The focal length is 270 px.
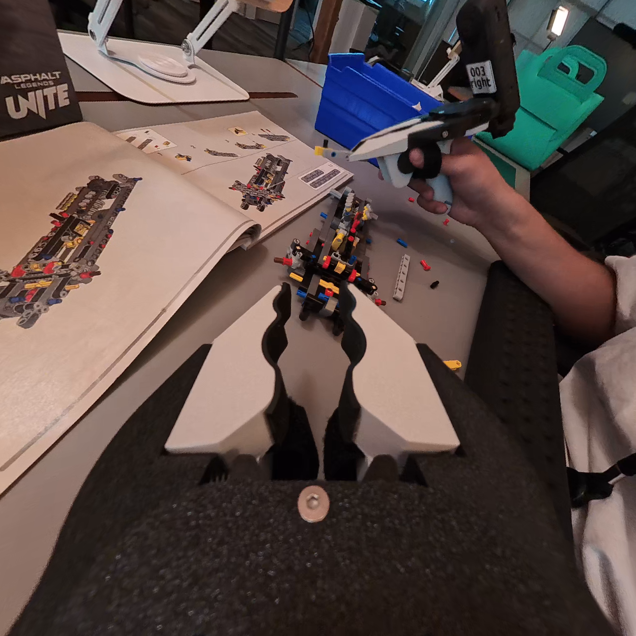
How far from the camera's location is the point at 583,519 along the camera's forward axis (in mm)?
215

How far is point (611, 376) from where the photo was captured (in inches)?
10.35

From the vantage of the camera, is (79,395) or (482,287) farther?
(482,287)

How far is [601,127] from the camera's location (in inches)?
176.91

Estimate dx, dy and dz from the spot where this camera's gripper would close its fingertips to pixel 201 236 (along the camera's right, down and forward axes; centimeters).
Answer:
(-9.2, -5.0, 5.9)

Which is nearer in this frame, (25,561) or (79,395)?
(25,561)

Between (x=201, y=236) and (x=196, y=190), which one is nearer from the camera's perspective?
(x=201, y=236)

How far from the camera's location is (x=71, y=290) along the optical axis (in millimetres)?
172

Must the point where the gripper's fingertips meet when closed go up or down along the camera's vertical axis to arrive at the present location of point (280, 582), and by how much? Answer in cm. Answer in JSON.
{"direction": "down", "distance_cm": 5.5}

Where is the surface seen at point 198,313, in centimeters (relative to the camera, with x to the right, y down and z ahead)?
(-8.9, -0.3, 20.0)

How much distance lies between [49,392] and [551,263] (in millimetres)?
494

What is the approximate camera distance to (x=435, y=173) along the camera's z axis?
30.6 cm

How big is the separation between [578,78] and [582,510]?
1.353 meters

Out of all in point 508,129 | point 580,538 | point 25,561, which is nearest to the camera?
point 25,561

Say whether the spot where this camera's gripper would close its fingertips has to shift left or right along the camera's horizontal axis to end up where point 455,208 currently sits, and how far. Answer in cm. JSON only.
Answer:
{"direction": "right", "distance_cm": 18.7}

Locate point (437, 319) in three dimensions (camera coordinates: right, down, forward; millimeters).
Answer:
(135, 1, 303)

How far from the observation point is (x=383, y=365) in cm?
8.6

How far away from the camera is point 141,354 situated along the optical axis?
0.557 feet

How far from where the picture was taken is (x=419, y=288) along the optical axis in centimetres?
32.6

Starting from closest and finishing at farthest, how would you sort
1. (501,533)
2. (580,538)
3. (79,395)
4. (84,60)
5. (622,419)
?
(501,533), (79,395), (580,538), (622,419), (84,60)

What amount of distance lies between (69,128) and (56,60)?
5.5 cm

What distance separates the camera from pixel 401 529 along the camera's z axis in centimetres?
4.6

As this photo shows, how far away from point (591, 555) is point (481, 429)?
0.836ft

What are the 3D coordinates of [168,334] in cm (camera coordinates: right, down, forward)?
(-10.3, 1.1, 18.3)

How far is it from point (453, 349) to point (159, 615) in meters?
0.295

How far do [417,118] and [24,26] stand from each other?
1.203 ft

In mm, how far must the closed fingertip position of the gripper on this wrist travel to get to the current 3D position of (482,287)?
330
